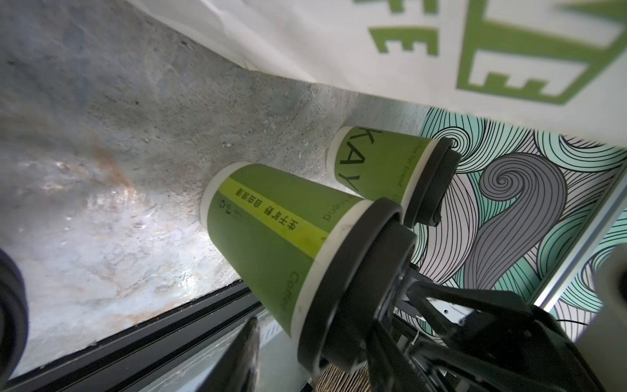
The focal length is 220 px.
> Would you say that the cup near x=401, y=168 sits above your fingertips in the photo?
yes
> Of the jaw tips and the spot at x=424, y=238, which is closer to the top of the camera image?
the spot at x=424, y=238
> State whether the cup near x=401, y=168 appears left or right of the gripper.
right
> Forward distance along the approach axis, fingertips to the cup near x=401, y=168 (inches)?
5.4in
